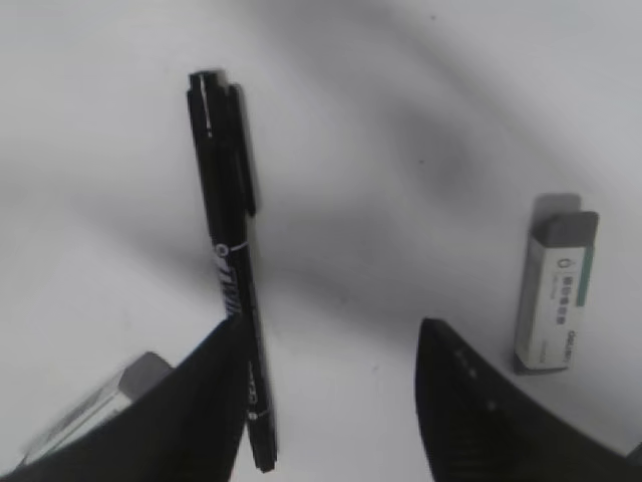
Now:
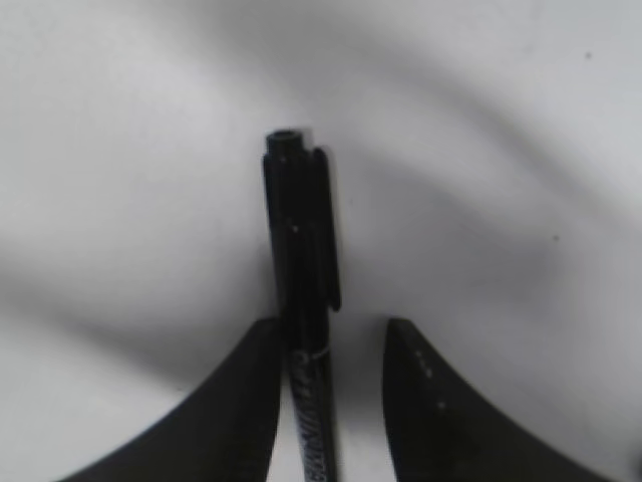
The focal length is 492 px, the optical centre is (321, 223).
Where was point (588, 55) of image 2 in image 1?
[431, 19]
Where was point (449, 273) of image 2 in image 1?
[340, 190]
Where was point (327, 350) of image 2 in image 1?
[244, 245]
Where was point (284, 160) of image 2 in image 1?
[201, 91]
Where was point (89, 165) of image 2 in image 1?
[60, 96]
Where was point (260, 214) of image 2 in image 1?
[190, 138]
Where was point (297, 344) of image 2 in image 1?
[220, 239]
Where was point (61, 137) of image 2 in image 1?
[39, 73]
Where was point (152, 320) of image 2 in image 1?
[111, 222]
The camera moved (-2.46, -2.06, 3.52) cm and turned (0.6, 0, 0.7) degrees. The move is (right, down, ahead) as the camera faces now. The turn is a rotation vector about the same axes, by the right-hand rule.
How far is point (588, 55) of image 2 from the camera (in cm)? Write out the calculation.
Match in image 1: (431, 19)
Lens distortion: small
With the camera's turn undone = (431, 19) rotated by (-0.6, 0, -0.7) degrees = (428, 24)
Shift in x = 428 - 588 = -160 px
Pixels from centre = 428 - 321 = 107 px
Depth = (focal length * move right - pixels from centre * move ahead) / shift = (492 * (-2.46) - 107 * 3.52) / (-160) = (-1210.32 - 376.64) / (-160) = -1586.96 / (-160) = 9.9 cm
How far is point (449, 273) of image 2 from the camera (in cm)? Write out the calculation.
Match in image 1: (340, 190)
Lens distortion: small
With the camera's turn undone = (340, 190) rotated by (-0.6, 0, -0.7) degrees = (340, 195)
Shift in x = 340 - 449 = -109 px
Pixels from centre = 340 - 321 = 19 px
Depth = (focal length * move right - pixels from centre * move ahead) / shift = (492 * (-2.46) - 19 * 3.52) / (-109) = (-1210.32 - 66.88) / (-109) = -1277.2 / (-109) = 11.7 cm
